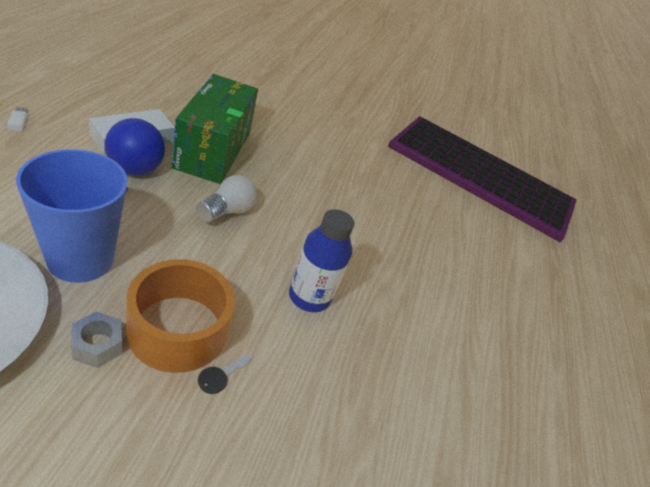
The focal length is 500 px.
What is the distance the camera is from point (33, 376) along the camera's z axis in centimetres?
40.3

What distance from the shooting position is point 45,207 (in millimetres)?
398

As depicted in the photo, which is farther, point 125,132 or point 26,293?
point 125,132

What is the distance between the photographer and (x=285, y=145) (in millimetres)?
740

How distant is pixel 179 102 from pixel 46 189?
0.33m

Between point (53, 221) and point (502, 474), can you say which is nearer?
point (53, 221)

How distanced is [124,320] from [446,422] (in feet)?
1.03

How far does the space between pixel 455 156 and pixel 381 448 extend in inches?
20.61

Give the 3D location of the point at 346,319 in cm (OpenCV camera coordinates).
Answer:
(2.3, 8.0, 53.4)

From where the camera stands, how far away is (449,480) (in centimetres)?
43.5

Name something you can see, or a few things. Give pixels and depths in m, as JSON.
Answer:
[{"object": "nut", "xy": [92, 328], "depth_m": 0.436}, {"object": "ball", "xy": [135, 145], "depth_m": 0.559}, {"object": "key", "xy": [219, 376], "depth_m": 0.444}, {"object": "box", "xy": [213, 128], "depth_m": 0.587}]

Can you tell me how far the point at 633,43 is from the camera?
5.982 ft

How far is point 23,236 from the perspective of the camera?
1.632 feet

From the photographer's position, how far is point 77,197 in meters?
0.48

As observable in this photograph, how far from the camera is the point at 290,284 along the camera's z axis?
1.748ft

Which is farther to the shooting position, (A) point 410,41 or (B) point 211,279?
(A) point 410,41

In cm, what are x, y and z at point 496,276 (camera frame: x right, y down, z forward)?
(22.3, 4.2, 65.4)

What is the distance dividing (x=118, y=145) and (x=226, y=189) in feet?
0.42
